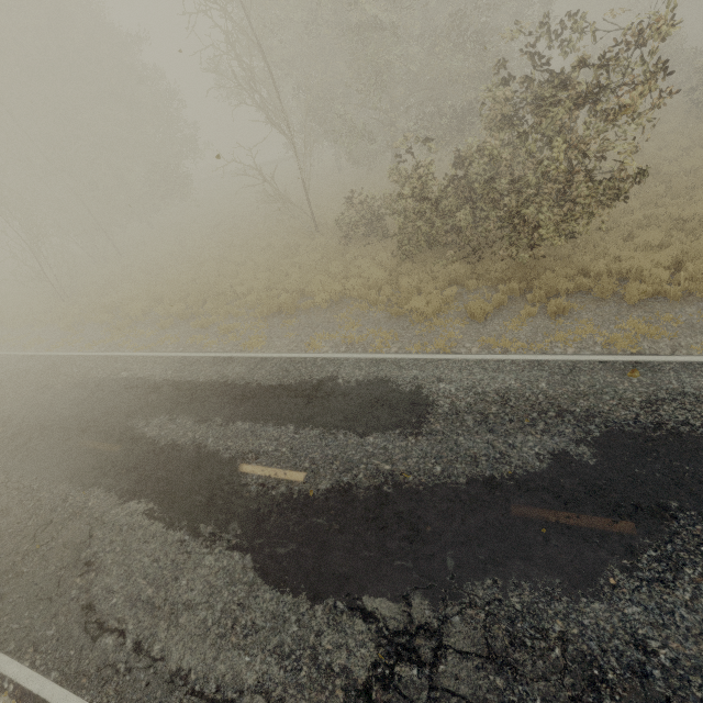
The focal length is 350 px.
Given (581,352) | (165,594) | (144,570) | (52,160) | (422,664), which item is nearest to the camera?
(422,664)

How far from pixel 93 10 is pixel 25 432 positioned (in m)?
26.8

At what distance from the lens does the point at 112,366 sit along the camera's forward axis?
38.8 ft

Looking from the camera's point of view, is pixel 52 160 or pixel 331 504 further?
pixel 52 160

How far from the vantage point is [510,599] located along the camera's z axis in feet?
14.4

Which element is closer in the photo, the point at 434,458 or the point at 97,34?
the point at 434,458

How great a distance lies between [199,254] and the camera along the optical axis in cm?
1992

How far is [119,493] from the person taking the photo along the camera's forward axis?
7.27 m

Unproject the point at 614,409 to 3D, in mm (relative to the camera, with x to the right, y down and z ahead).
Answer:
(4590, 1006, 6133)

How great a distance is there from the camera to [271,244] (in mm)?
17469

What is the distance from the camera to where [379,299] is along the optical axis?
11.1m

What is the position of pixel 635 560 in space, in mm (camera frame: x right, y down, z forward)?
(3547, 2614, 4391)

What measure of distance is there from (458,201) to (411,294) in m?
3.75

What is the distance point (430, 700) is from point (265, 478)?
13.2 ft

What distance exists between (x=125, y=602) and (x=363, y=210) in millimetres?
14729

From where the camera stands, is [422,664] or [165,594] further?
[165,594]

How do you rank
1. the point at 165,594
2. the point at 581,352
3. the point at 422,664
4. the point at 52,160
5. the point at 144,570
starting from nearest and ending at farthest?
the point at 422,664
the point at 165,594
the point at 144,570
the point at 581,352
the point at 52,160

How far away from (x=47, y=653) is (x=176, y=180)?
1061 inches

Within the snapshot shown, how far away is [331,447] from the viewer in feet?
22.6

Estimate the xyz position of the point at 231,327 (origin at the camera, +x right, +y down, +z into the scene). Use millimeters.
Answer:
(-4170, -819, 12188)

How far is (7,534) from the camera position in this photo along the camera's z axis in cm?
719

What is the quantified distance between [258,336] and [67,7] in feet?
87.5

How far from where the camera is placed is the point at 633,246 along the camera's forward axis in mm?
10211
